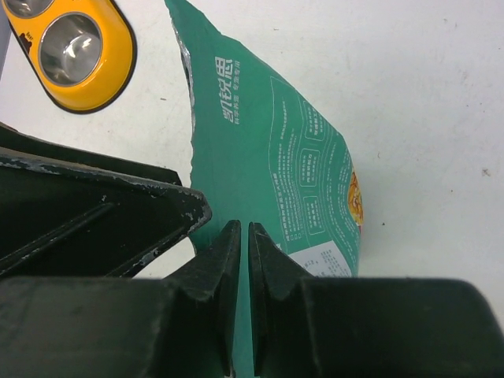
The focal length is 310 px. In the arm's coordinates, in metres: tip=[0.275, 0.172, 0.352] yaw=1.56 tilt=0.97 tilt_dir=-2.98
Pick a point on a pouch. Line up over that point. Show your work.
Pouch: pixel (293, 153)
Going straight down, the gripper lands at: (301, 218)
Error right in the picture ≈ 0.018 m, after correcting for the viewing angle (in raw pixels, the point is left of the landing spot)
Error up in the picture ≈ 0.046 m
Picture right, in the arm's axes = (cos(yaw), sin(yaw)) = (cos(1.56), sin(1.56)) = (0.011, 1.000)
Picture up, in the arm's axes = (-sin(yaw), cos(yaw)) = (-1.000, 0.011)
Move = error right × picture right + error up × picture up = 0.018 × (0.011, 1.000) + 0.046 × (-1.000, 0.011) = (-0.046, 0.019) m
New position = tip + move = (0.275, 0.172) + (-0.046, 0.019) = (0.229, 0.191) m
Distance to move = √((-0.046)² + 0.019²) = 0.050 m
Lined up already (within 0.02 m)? 0.050 ≥ 0.02, so no
